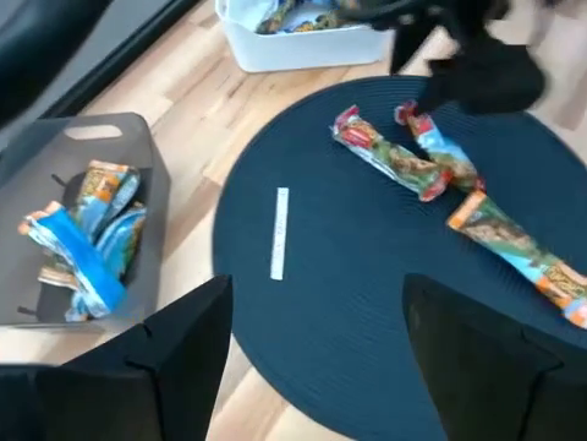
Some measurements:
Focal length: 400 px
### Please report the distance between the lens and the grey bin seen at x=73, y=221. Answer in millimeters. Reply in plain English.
Seen from the camera, the grey bin seen at x=73, y=221 lies at a depth of 366 millimeters.

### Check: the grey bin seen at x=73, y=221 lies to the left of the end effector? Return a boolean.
True

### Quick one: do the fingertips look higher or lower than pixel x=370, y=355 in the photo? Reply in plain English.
The fingertips are higher in the photo.

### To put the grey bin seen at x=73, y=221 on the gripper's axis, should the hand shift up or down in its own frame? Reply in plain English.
To aim directly at the grey bin seen at x=73, y=221, the end effector must shift, in its own frame, down.

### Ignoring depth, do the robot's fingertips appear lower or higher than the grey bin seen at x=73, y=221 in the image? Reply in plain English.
The robot's fingertips are lower in the image.

